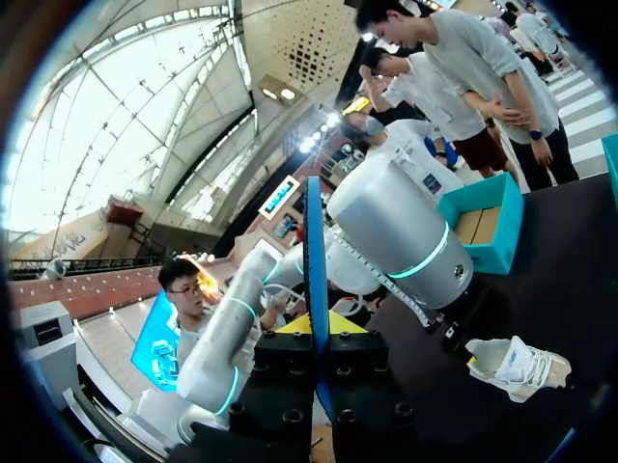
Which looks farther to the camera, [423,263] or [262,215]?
[262,215]

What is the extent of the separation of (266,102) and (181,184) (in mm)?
3953

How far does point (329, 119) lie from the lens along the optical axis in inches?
250.10

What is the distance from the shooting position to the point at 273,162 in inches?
287.50

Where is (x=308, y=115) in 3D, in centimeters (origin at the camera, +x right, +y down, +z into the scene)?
(-50.0, -434.4, 629.6)

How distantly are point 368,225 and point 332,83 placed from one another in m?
7.46

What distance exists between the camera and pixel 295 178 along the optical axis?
738.2 cm

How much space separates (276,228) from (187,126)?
466.1 cm

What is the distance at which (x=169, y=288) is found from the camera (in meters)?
0.63

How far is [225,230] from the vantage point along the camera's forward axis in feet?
24.16

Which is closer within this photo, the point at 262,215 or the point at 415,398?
the point at 415,398

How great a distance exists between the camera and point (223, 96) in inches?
165.68

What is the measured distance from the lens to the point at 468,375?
1.030 ft

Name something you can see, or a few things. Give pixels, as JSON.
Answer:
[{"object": "insole", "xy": [316, 271]}]

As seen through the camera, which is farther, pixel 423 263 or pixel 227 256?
pixel 227 256

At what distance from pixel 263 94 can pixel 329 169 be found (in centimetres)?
374.3

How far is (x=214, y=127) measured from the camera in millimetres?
4865

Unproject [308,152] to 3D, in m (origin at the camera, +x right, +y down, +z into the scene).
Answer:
(-0.529, -3.179, 7.185)
